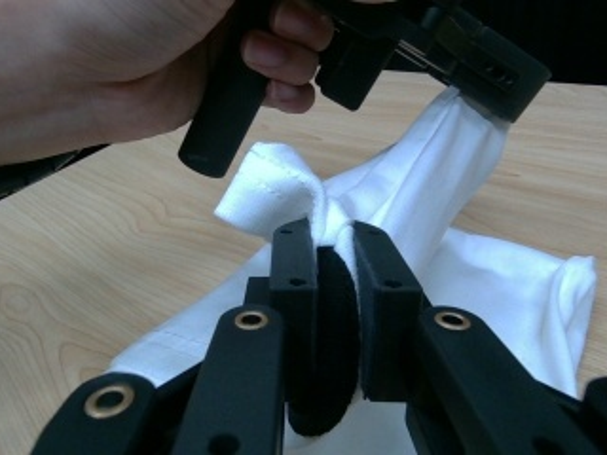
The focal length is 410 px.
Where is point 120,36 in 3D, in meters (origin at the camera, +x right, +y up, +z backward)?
(-0.055, 0.057, -0.121)

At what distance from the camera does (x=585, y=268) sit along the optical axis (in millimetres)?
211

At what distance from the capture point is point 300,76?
0.547 feet

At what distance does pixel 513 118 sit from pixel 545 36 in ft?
6.57

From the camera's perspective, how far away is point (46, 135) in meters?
0.14

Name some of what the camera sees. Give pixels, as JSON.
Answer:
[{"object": "cloth", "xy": [285, 194]}]

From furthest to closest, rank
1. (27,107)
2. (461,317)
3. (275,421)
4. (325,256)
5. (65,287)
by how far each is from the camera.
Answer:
1. (65,287)
2. (27,107)
3. (325,256)
4. (461,317)
5. (275,421)

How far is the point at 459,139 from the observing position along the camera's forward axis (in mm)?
177

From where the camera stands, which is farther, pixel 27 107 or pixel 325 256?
pixel 27 107

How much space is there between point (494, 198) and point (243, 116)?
196mm

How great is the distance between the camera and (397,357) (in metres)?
0.08

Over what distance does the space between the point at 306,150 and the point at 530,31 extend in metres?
1.88

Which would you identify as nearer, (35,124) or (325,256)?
(325,256)

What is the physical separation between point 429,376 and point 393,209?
84 mm

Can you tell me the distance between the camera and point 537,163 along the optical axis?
313 mm

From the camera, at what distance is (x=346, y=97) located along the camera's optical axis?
0.565 feet

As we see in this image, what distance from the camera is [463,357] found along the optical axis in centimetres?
6.2

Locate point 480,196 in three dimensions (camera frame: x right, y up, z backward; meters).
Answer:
(0.124, 0.022, -0.293)
